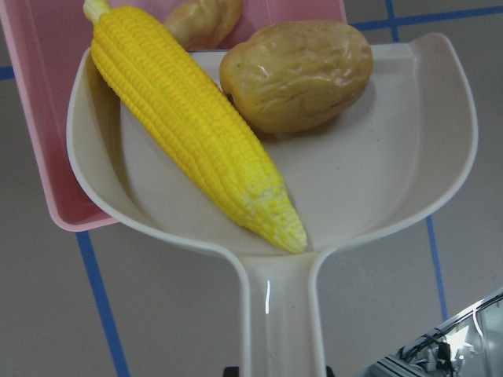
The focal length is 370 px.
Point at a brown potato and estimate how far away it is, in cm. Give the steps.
Position in the image: (299, 75)
Opposite edges: (239, 112), (359, 31)
Size in pixels = sqrt((359 - 239)^2 + (112 - 31)^2) = 145 px
Physical size: about 8.4 cm
Depth = focal length * physical size / size in pixels = 370 * 8.4 / 145 = 21.4 cm
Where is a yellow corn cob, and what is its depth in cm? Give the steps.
Position in the image: (189, 126)
Opposite edges: (164, 150), (226, 99)
Size in pixels = sqrt((226 - 164)^2 + (150 - 99)^2) = 80 px
Physical size: about 4.3 cm
Depth = focal length * physical size / size in pixels = 370 * 4.3 / 80 = 19.9 cm
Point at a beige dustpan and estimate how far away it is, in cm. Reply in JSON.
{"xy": [377, 181], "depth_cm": 20.7}
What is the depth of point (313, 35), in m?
0.202
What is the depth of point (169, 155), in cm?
19.6
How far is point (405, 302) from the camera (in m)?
0.476
